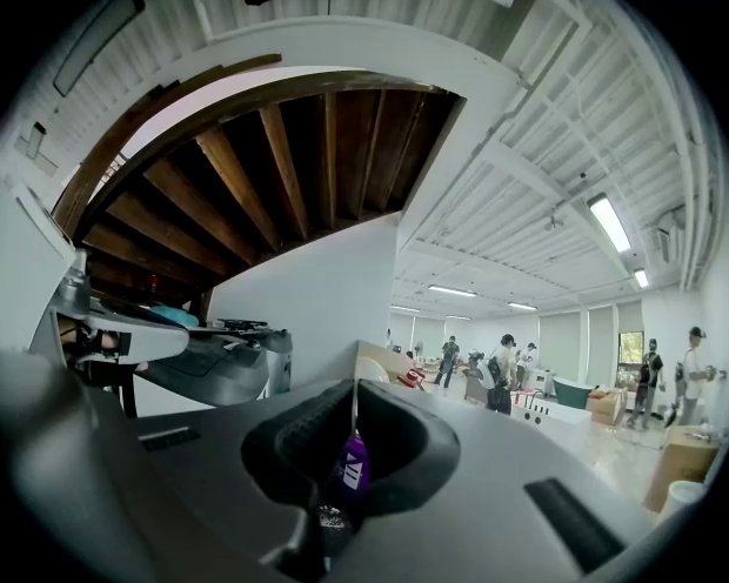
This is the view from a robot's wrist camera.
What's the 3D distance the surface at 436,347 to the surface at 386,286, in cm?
approx 441.8 cm
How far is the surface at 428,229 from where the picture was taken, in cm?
221.8 cm.
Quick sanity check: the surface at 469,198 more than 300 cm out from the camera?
No
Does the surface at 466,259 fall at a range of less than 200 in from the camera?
Yes
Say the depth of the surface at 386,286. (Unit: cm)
The depth is 173.1 cm.
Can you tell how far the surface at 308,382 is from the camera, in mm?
It's about 1427 mm away.
